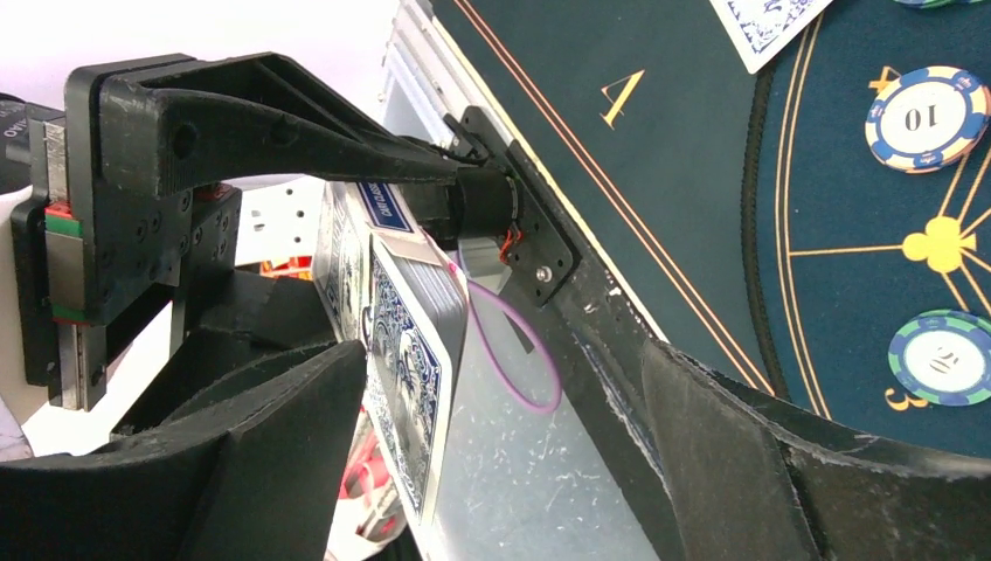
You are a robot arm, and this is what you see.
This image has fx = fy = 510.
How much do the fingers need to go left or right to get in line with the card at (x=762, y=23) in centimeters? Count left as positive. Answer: -13.7
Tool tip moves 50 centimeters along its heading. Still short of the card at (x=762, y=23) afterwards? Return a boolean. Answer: False
